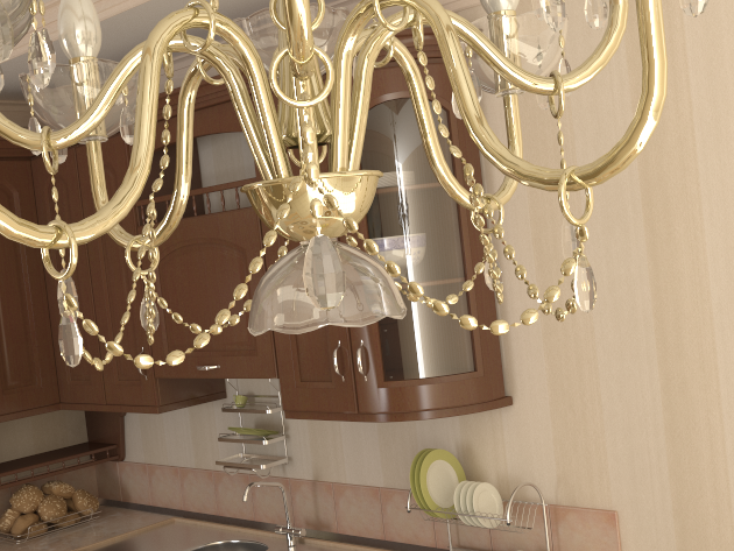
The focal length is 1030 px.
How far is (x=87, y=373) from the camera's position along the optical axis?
3694 mm

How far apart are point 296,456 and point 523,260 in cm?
113

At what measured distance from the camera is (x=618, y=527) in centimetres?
266

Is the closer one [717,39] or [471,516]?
[717,39]

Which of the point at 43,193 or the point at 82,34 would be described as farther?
the point at 43,193

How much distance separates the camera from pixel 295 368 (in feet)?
9.72

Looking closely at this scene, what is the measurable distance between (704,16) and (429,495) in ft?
4.59

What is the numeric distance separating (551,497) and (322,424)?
857 mm

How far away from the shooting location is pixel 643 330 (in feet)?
8.42

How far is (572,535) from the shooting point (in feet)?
9.00

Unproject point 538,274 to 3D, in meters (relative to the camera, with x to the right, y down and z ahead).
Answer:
(0.45, 0.00, 2.75)

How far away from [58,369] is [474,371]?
5.81 ft

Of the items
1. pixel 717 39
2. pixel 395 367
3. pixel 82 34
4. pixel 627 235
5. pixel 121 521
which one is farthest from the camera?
pixel 121 521

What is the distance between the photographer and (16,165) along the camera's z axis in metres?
3.76

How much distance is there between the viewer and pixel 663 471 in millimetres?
2564

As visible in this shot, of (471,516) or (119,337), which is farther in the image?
(471,516)

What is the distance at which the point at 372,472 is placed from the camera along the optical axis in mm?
3215

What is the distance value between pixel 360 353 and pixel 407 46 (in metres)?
0.82

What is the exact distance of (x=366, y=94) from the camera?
0.64 m

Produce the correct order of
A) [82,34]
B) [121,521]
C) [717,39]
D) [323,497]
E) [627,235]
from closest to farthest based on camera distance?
[82,34], [717,39], [627,235], [323,497], [121,521]

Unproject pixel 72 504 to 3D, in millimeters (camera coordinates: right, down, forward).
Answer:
(-1131, 882, 3918)

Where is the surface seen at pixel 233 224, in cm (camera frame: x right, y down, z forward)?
(-40, -15, 308)

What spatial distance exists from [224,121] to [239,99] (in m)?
2.50
